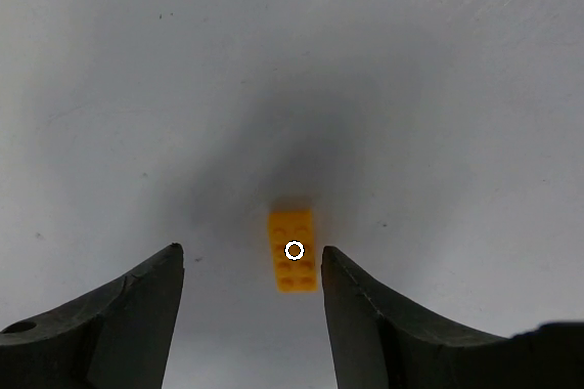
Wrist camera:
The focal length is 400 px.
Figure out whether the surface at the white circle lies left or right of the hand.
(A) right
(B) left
A
